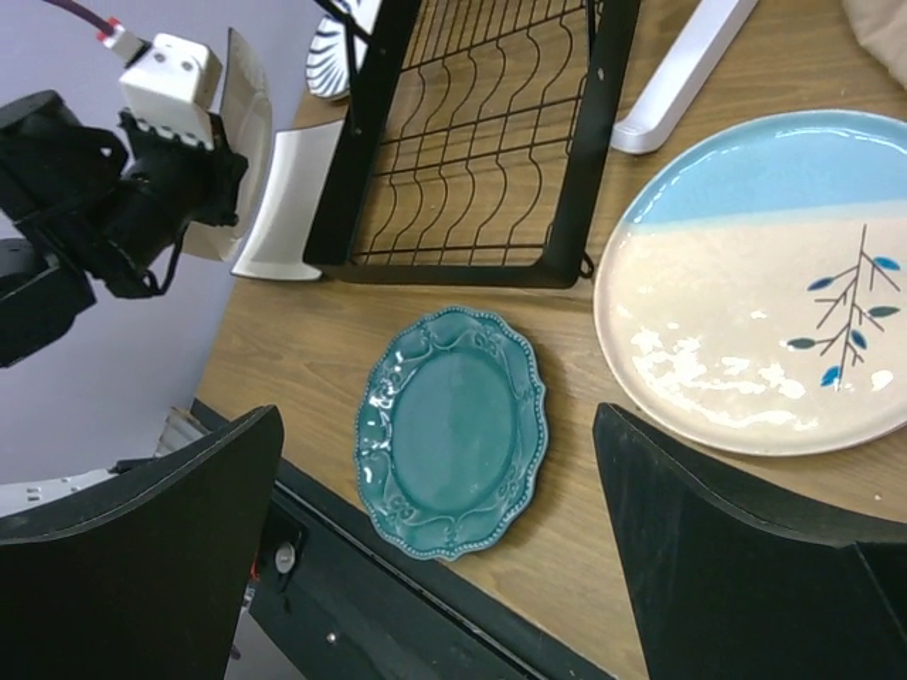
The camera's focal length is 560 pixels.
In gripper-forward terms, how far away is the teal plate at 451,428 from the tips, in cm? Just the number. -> 16.3
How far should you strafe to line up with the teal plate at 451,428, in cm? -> right: 0.2
